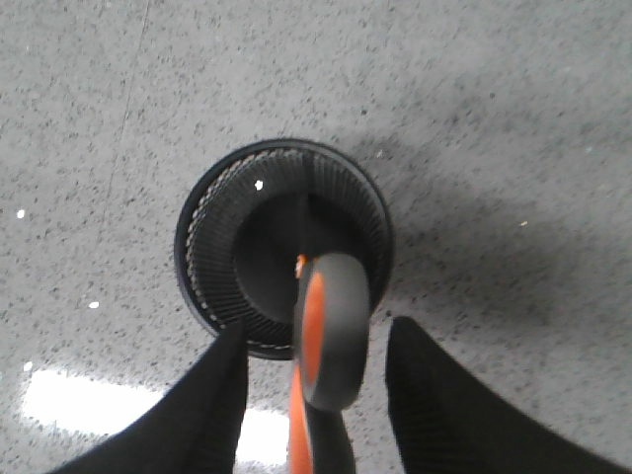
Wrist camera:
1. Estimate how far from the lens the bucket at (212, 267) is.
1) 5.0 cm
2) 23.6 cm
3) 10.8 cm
2
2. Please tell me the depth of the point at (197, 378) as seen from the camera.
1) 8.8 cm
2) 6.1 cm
1
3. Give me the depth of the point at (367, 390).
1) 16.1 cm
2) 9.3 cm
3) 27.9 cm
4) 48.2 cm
3
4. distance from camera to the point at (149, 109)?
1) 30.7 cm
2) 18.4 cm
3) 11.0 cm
1
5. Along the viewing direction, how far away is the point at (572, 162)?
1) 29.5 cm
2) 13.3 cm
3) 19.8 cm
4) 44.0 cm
1
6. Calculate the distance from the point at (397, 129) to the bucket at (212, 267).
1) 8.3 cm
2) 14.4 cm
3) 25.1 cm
2
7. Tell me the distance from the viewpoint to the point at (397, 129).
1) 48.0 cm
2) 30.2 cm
2
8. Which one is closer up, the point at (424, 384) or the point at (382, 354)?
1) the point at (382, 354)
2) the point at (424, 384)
2
